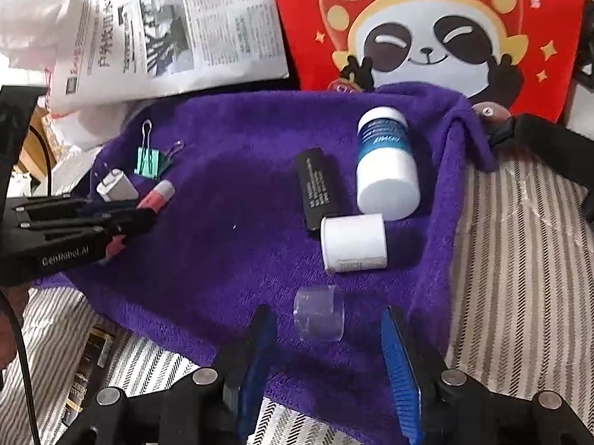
<question>Say the depth of the small white roll. (in centimetres)</question>
<answer>15.8</answer>
<question>the small white roll how wide
(in centimetres)</question>
<answer>3.1</answer>
<question>Tell me which of the black tube and the blue-and-white bottle sits nearer to the lens.</question>
<answer>blue-and-white bottle</answer>
